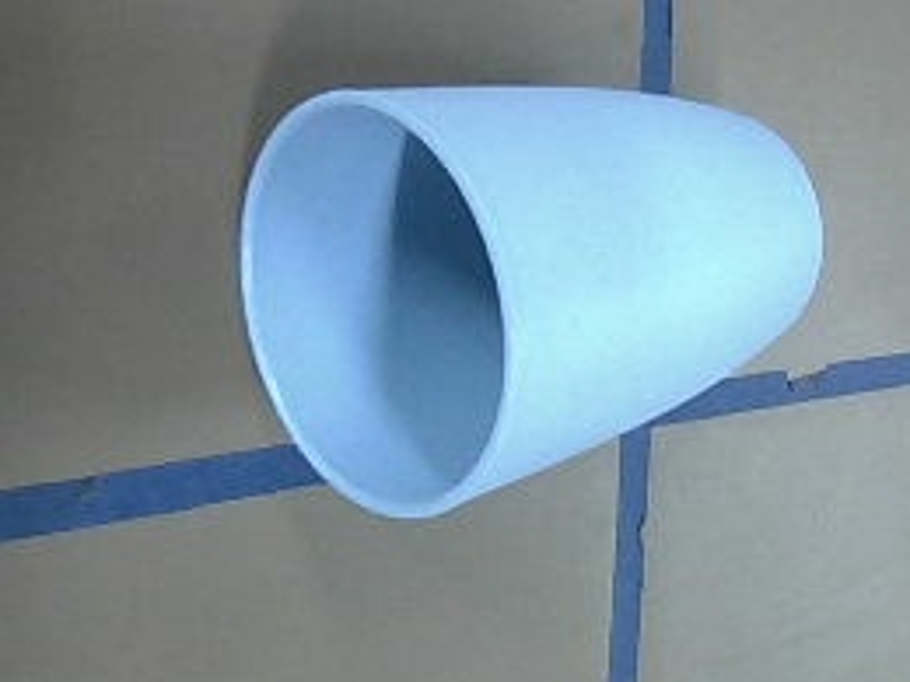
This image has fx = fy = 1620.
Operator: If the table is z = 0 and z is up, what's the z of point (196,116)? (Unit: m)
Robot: 0.000 m
